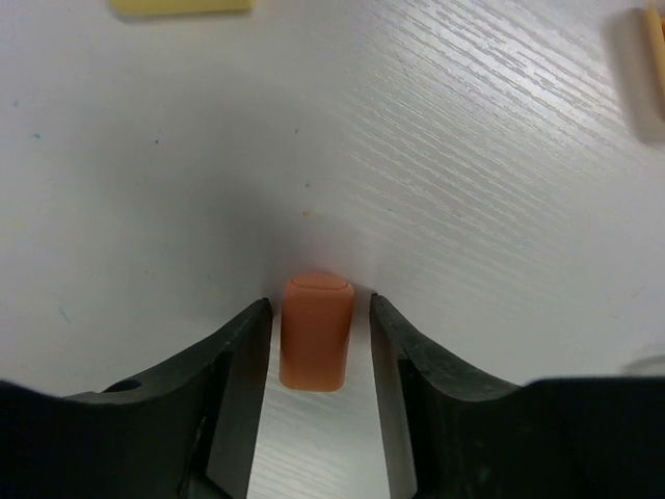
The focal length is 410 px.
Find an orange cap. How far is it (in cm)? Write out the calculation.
Pixel: (317, 307)
Endpoints: (309, 390), (321, 273)
Apparent span = √((321 - 309)² + (390 - 273)²) = 118 px
Physical span ≈ 4.3 cm
Distance = focal length · physical span / apparent span = 410 · 4.3 / 118 = 14.9 cm
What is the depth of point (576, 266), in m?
0.14
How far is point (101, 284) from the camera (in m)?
0.15
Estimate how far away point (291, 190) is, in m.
0.14
